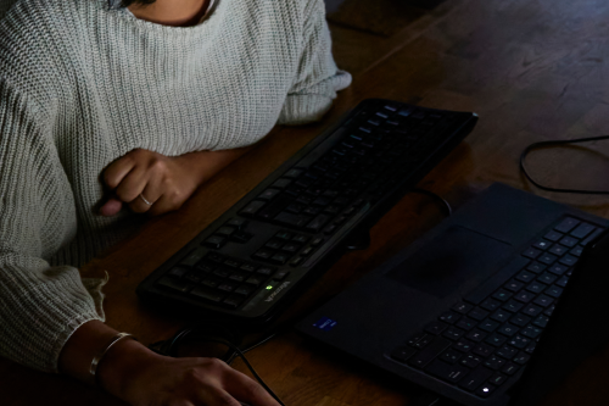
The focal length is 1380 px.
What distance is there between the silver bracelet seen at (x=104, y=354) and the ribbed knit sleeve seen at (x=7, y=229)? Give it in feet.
My estimate is 0.6 ft.
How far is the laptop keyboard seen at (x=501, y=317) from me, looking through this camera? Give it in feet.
4.3 ft.
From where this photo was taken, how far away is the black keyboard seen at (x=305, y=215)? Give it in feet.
4.8 ft, roughly.
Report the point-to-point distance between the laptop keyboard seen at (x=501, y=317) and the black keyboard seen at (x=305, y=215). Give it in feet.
Around 0.8 ft.
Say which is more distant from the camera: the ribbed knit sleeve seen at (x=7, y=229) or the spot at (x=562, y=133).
The spot at (x=562, y=133) is more distant.
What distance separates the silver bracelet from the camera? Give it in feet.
It's about 4.2 ft away.
